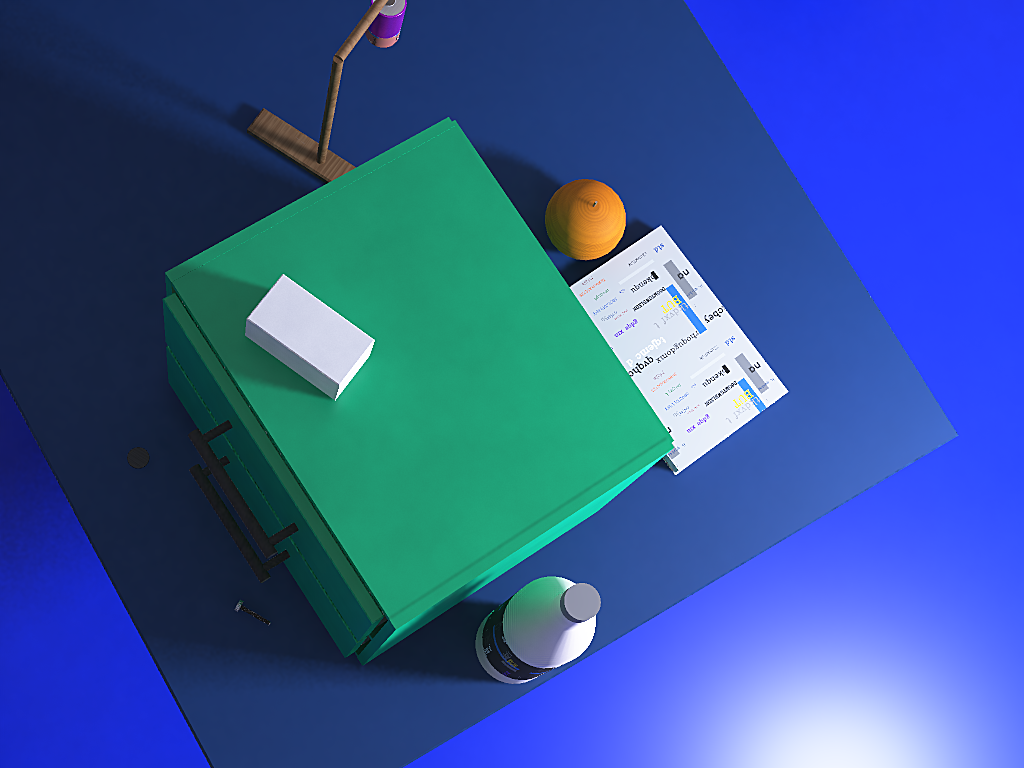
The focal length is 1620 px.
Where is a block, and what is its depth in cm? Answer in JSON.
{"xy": [308, 337], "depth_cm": 128.8}
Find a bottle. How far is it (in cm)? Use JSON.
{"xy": [538, 629], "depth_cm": 136.9}
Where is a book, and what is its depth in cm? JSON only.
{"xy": [678, 345], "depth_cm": 168.1}
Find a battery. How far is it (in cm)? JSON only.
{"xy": [387, 24], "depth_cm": 150.9}
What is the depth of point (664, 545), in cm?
163.9
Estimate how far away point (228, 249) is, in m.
1.344
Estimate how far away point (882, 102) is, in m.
2.552
